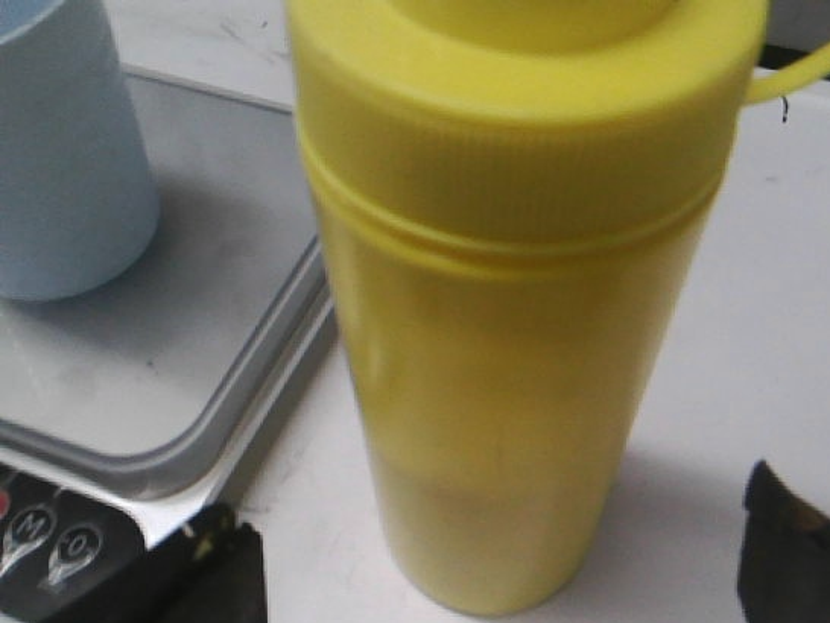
In the photo, does the bottle at pixel (x=514, y=158) lie right or left of the cup at pixel (x=79, y=201)? Answer: Right
Okay, so there's the cup at pixel (x=79, y=201). Is the bottle at pixel (x=514, y=158) closer to the camera than that, or farther? Answer: Closer
Can you tell me whether the gripper should move up or down in the image to get closer to the bottle at pixel (x=514, y=158)? Answer: Up
